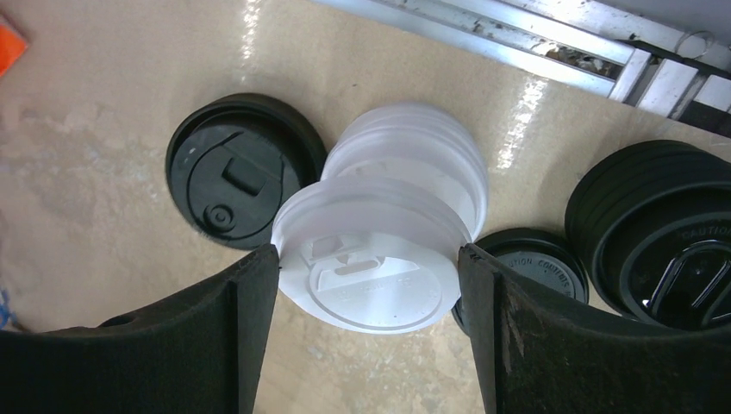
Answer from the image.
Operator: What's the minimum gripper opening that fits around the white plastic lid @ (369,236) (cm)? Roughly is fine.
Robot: 7
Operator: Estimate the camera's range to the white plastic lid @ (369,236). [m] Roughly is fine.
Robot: 0.13
